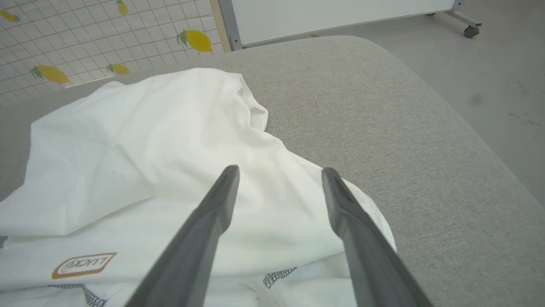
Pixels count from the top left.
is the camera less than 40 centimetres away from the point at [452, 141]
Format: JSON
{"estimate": true}
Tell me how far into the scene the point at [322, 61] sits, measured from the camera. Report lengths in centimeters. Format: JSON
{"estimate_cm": 32.9}
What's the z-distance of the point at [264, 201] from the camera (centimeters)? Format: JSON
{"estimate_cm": 17.2}
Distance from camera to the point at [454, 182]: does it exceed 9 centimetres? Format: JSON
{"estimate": true}
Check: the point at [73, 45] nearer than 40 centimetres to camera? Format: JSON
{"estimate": false}
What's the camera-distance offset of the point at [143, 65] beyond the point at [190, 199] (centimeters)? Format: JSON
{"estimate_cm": 64.1}
